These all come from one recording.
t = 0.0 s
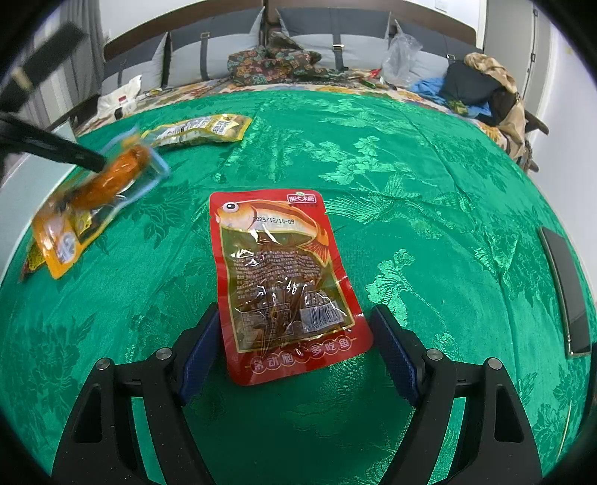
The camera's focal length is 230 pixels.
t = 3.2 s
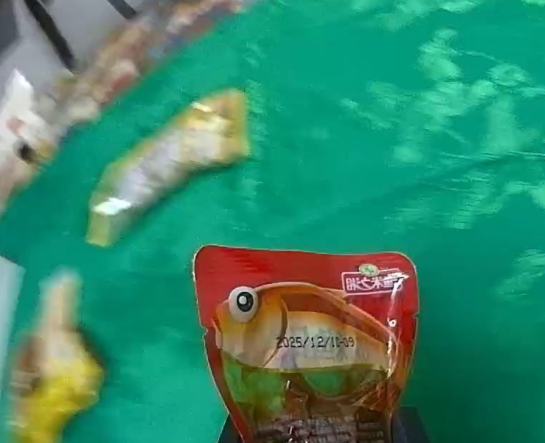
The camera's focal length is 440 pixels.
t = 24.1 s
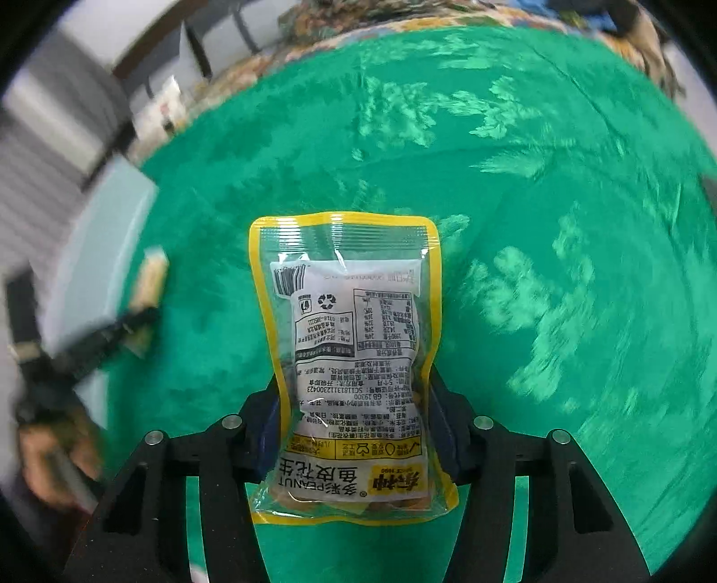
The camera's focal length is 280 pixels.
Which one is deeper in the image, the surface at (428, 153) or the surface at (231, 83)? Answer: The surface at (231, 83).
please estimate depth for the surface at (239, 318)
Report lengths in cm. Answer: 18.1 cm.
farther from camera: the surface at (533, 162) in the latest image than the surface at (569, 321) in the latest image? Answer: Yes.
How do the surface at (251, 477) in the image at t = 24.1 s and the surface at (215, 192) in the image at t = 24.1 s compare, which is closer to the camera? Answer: The surface at (251, 477) in the image at t = 24.1 s.
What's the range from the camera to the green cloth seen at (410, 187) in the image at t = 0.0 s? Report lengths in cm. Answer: 19.5 cm.
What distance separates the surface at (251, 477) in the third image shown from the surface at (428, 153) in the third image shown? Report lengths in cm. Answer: 20.8 cm.
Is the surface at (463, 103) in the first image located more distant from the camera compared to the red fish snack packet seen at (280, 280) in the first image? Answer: Yes.
